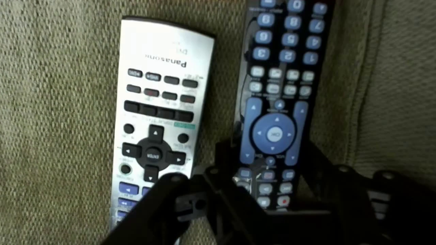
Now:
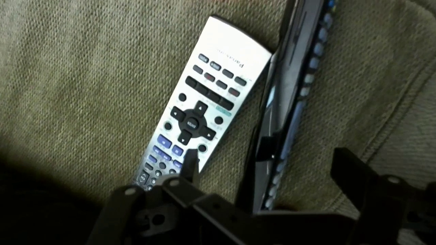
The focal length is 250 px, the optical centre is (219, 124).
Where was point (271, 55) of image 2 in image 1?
[214, 39]
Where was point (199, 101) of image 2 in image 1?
[150, 125]
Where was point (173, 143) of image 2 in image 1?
[141, 186]
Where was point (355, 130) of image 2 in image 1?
[334, 87]
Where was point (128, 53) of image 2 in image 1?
[42, 103]
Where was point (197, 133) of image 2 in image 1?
[164, 163]
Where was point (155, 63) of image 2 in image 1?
[80, 101]
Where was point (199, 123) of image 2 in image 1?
[162, 150]
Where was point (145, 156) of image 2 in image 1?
[113, 214]
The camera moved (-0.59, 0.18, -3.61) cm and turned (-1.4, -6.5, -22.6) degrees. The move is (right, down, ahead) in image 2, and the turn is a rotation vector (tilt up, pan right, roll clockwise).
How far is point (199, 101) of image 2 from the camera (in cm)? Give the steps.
Match in image 1: (150, 125)
Lens distortion: small
With the camera's turn undone = (150, 125) rotated by (1.4, 6.5, 22.6) degrees = (185, 99)
Shift in x = 185 − 199 = -14 px
Pixels from centre = 185 − 219 = -34 px
Depth = (focal length × move right − pixels from centre × move ahead) / shift = (250 × (-0.59) − (-34) × (-3.61)) / (-14) = (-147.5 − 122.74) / (-14) = -270.24 / (-14) = 19.3 cm
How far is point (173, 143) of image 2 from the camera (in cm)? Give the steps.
Match in image 1: (141, 186)
Lens distortion: small
With the camera's turn undone = (141, 186) rotated by (1.4, 6.5, 22.6) degrees = (155, 150)
Shift in x = 155 − 173 = -18 px
Pixels from centre = 155 − 219 = -64 px
Depth = (focal length × move right − pixels from centre × move ahead) / shift = (250 × (-0.59) − (-64) × (-3.61)) / (-18) = (-147.5 − 231.04) / (-18) = -378.54 / (-18) = 21.0 cm
